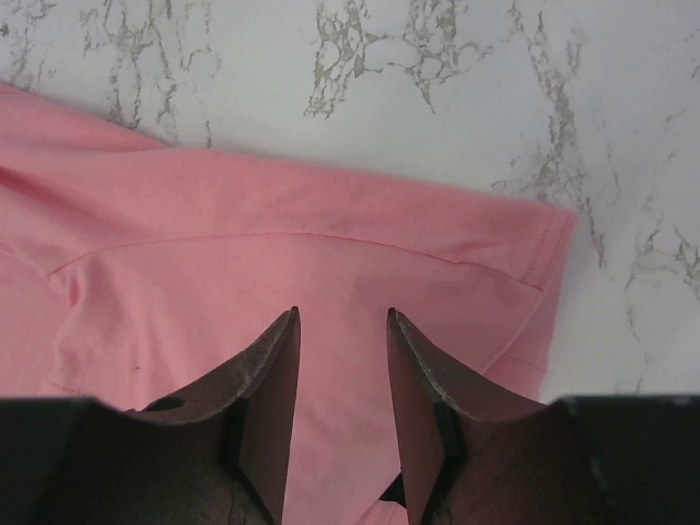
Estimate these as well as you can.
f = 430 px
Operator: What's the 3D distance the point at (596, 32) to the point at (341, 153)? Measure in inches. A rough figure will do. Just the number.
Robot: 5
Operator: What is the distance between the camera and the point at (248, 316)? Measure in inches. A rough figure will do. Just the number.
Robot: 8
Operator: Tell me the distance between the point at (429, 206) and the point at (140, 149). Measure in inches. A rough figure will do. Just the number.
Robot: 5
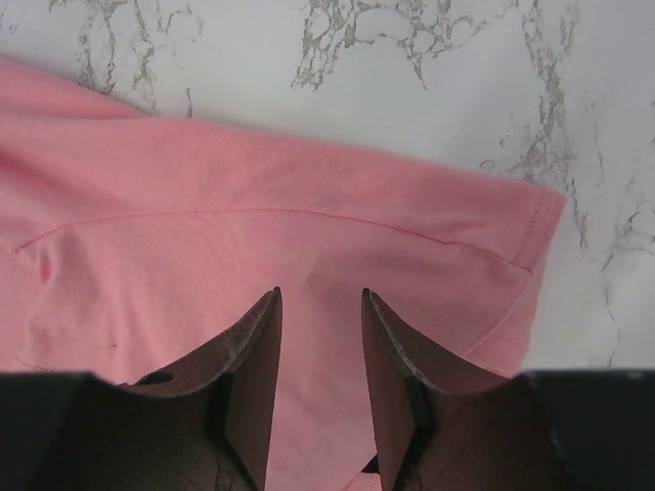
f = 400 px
Operator: What's the 3D distance the point at (625, 364) to the point at (460, 296)? Measure in inches. A rough figure will do. Just the number.
Robot: 4
Operator: What is the distance between the camera and the point at (566, 324)? Measure in inches. A rough figure will do. Just the number.
Robot: 7
Operator: Tell me the distance between the point at (566, 324) and the point at (290, 293). Measure in inches. A rough figure will do. Just the number.
Robot: 5
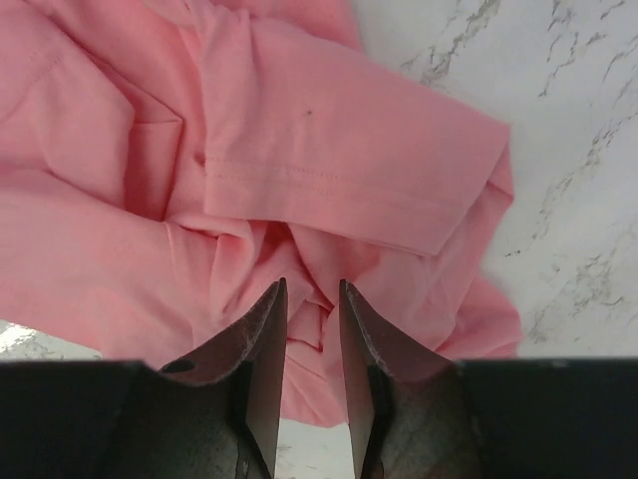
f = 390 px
Operator: What's the 3D distance the point at (67, 284) to the point at (616, 162)? Measure in inches. A rough figure will do. Just the number.
Robot: 12
Operator: What is the distance between the camera and the point at (317, 297)? Measure in inches. A rough figure will do. Just the number.
Robot: 7
Operator: Tell me the distance between the point at (317, 297) and the point at (483, 43). Measure in inches. A rough figure will do. Just the number.
Robot: 6
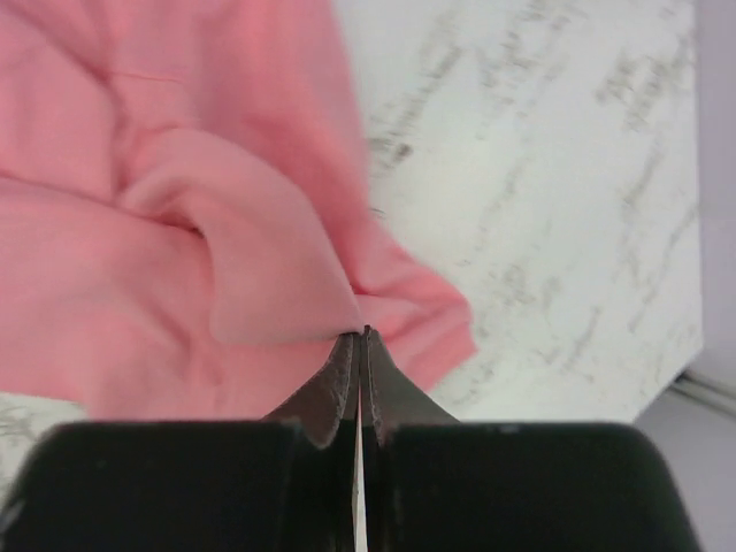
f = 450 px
Operator: What's the 3D distance the point at (581, 246) to the point at (104, 340)? Measure in inches. A rough figure will do. Just the number.
Robot: 14
Operator: What is the distance between the camera and the point at (54, 146)? Measure in inches. A rough figure will do. Just the number.
Robot: 7
Operator: Tell me the distance between the point at (539, 140) and the point at (54, 146). Measure in inches. A rough figure will do. Just the number.
Robot: 12
